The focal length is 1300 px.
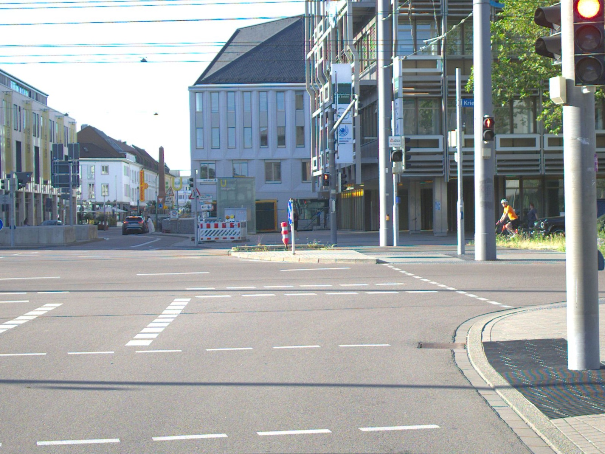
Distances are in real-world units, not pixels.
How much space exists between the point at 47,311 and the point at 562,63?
142ft

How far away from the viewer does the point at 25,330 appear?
1552cm

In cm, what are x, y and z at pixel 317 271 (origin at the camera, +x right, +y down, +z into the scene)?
(30, 90, 2656)

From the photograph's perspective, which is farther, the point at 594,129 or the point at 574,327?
the point at 594,129

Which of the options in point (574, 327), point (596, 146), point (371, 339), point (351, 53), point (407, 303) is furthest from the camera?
point (351, 53)

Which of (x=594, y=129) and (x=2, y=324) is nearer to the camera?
(x=2, y=324)

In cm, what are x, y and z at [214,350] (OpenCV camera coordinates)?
(-90, 126, 1334)

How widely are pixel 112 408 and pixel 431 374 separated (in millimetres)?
3205

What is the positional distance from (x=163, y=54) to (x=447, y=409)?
28.5 metres

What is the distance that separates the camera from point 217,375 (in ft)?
37.4

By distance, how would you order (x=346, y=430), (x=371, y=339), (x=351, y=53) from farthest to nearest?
(x=351, y=53), (x=371, y=339), (x=346, y=430)

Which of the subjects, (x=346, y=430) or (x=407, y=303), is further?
(x=407, y=303)

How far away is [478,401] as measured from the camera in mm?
9928

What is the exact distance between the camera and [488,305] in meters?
18.9

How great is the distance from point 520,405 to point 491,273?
631 inches

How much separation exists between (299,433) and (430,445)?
0.92m

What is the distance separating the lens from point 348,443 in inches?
324

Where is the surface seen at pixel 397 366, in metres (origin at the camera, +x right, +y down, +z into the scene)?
(0.88, 1.28, 12.00)

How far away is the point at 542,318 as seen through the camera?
54.4 ft

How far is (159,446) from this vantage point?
26.8ft

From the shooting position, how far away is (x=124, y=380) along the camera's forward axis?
11.1 metres

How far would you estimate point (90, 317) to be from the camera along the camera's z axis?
17.2 meters

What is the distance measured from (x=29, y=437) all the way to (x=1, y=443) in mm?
272
